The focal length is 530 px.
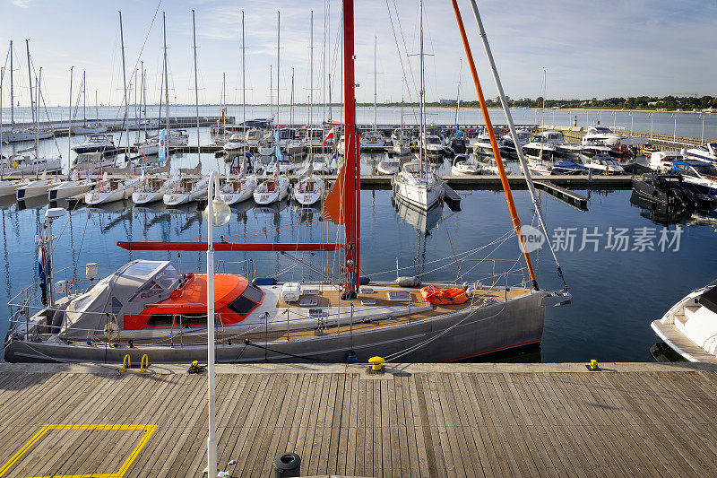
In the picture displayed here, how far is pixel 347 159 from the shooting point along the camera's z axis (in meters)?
15.4

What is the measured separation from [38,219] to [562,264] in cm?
3621

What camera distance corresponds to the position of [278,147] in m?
53.0

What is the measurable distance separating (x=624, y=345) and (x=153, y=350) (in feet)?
52.5

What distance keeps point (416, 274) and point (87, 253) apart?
62.8 feet

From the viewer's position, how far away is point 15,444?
32.2 feet

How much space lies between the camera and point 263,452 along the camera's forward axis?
9664 millimetres

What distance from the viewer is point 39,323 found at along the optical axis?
15.1 metres

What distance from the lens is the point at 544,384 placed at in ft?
40.1

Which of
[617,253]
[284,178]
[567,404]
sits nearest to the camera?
[567,404]

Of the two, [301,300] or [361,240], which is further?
[361,240]

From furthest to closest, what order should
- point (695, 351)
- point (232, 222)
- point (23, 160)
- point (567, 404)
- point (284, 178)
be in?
point (23, 160) → point (284, 178) → point (232, 222) → point (695, 351) → point (567, 404)

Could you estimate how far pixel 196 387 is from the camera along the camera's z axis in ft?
39.5

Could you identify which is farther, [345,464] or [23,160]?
[23,160]

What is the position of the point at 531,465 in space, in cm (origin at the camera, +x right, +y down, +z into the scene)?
(303, 396, 930)

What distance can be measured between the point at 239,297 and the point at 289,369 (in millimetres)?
3560

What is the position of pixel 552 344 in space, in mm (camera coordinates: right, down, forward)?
(7026, 3829, 19297)

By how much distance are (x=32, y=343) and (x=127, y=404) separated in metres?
4.91

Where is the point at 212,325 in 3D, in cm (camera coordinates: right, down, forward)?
(-210, 124, 770)

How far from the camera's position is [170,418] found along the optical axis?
10.8 metres

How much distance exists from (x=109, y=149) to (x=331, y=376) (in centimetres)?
7786

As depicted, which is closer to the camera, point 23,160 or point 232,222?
point 232,222

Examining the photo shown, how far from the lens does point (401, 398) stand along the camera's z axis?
11.5 meters
